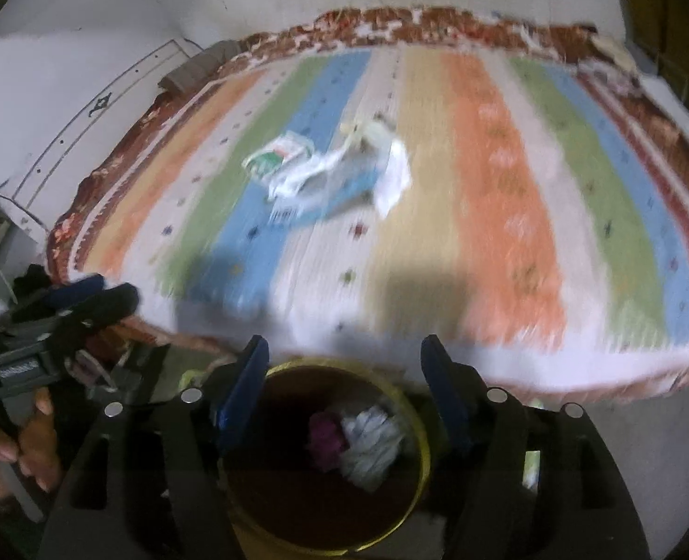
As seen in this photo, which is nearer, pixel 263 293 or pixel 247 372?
pixel 247 372

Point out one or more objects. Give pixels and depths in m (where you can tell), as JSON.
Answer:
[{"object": "white wall", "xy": [67, 44]}, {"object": "magenta scrap", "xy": [326, 434], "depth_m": 0.455}, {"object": "striped bedspread", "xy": [510, 198], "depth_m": 0.311}, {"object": "white scrap", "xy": [394, 177], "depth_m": 0.312}]

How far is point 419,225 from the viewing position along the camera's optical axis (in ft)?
1.026

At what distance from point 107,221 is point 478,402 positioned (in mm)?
756

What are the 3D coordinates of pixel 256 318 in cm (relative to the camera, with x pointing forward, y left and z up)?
(31.1, 9.8, -4.4)

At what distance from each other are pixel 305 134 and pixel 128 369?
0.912m

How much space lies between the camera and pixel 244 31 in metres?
0.913

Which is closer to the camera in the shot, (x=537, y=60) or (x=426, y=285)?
(x=426, y=285)

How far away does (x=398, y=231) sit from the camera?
314 mm

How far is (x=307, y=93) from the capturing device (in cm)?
56.1

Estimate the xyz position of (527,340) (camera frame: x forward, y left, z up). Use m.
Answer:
(0.236, -0.179, -0.061)

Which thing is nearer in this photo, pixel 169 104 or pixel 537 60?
pixel 537 60

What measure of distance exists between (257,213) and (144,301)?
9.30 inches

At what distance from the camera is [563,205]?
28.8cm

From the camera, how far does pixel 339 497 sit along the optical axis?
36.8 centimetres

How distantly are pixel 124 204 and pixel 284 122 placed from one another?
0.423m

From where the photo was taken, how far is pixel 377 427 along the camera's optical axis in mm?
460

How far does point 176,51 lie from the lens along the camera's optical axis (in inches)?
36.28
